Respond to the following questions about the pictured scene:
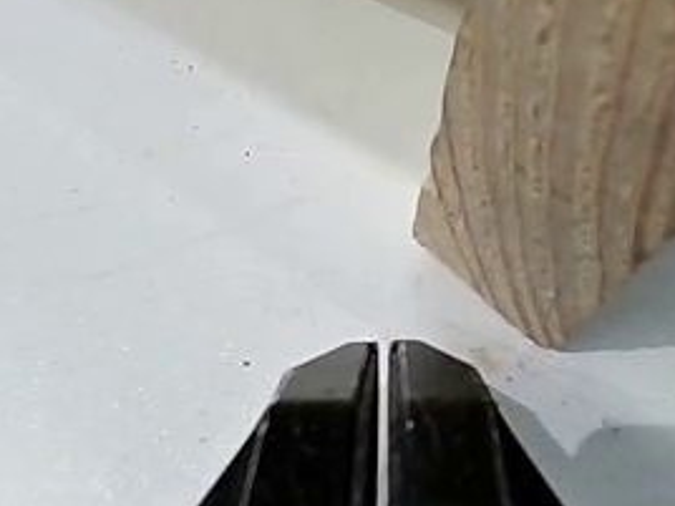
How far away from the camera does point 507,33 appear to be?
7.0 centimetres

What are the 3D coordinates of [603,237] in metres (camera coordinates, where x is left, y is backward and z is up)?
(-0.029, -0.081, 0.002)

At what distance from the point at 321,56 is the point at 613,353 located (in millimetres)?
74

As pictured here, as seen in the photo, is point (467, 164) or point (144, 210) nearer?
point (467, 164)

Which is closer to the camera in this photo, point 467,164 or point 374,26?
point 467,164

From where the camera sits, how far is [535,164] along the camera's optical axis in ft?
0.253

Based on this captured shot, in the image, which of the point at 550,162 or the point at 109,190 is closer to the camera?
the point at 550,162

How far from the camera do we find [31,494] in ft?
0.350

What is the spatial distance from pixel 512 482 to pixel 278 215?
7.2 centimetres

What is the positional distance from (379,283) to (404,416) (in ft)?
0.148

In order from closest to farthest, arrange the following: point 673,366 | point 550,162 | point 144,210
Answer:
point 550,162 → point 673,366 → point 144,210

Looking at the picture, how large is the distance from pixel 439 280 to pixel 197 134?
0.051 metres

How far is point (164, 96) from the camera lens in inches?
5.62

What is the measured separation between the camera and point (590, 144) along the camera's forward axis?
73 mm

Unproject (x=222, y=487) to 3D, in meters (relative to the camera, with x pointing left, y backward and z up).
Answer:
(0.010, -0.068, -0.021)

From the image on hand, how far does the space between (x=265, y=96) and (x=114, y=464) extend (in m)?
0.068

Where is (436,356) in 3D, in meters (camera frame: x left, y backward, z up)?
(-0.011, -0.082, -0.011)

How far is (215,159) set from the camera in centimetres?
13.4

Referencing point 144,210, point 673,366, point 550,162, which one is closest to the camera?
point 550,162

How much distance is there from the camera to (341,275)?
4.69 inches

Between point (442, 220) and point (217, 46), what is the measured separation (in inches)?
2.69

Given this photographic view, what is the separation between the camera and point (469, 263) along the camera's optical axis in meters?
0.098

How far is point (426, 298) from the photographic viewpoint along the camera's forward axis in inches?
4.48
